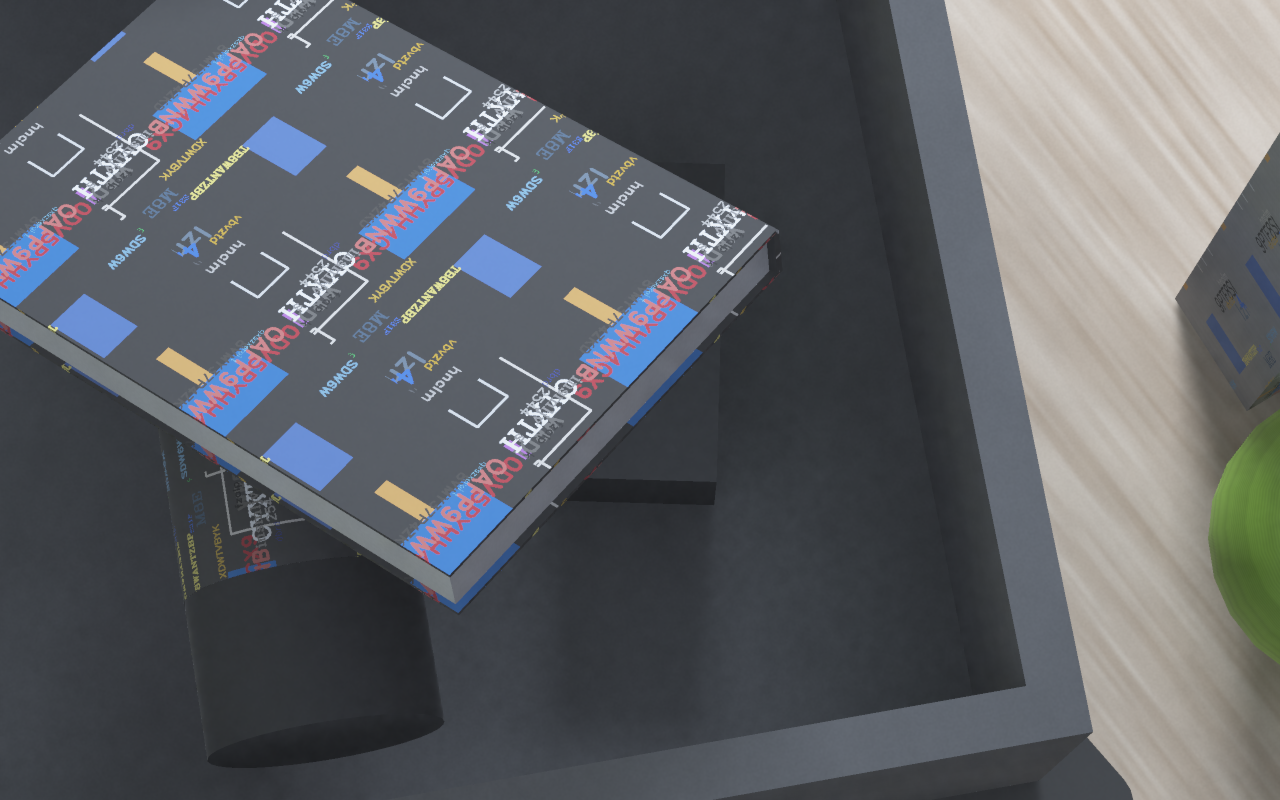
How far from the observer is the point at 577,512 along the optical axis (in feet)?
3.222

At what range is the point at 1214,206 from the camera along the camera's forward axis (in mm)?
1003

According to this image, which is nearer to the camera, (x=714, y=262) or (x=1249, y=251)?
(x=714, y=262)

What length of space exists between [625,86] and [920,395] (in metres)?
0.123

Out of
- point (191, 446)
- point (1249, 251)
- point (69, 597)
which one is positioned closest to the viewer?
point (191, 446)

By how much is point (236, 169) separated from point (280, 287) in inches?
1.59

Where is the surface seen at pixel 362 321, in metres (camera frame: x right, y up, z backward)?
(-0.065, 0.018, -0.840)

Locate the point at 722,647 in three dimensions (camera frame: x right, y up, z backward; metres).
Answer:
(0.022, -0.067, -0.975)

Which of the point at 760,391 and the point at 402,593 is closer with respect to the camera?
the point at 402,593

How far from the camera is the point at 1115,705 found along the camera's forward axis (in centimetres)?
97.5

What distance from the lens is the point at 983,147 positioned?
39.62 inches

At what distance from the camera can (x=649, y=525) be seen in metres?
0.981

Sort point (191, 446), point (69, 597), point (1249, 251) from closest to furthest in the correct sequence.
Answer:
point (191, 446), point (1249, 251), point (69, 597)

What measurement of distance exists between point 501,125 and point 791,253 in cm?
14.7

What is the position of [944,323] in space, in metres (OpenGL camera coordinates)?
(0.076, 0.019, -0.891)

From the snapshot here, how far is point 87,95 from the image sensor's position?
0.892m

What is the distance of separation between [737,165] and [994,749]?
219 mm

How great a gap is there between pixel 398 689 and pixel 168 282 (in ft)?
0.380

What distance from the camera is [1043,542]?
862 millimetres

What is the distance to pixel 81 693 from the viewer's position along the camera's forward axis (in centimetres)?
97.3

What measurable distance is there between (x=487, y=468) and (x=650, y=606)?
176 millimetres

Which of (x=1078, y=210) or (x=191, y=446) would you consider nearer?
(x=191, y=446)

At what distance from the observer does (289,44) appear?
2.942 feet
